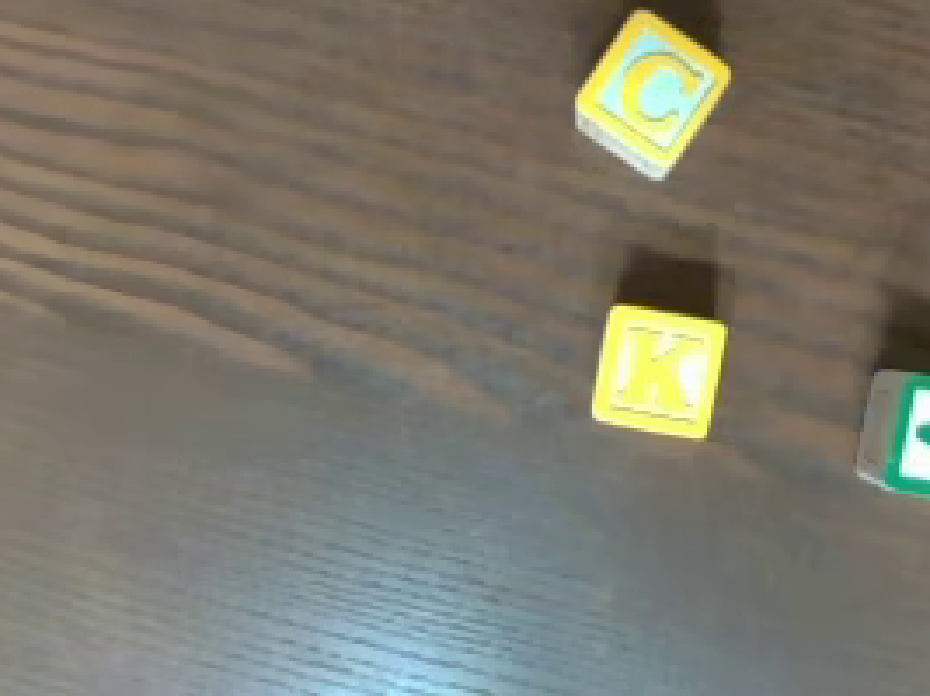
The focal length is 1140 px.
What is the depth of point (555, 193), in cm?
31.6
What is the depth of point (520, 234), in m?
0.32
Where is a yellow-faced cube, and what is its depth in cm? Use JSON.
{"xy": [656, 85], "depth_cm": 28.3}
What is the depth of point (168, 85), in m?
0.32
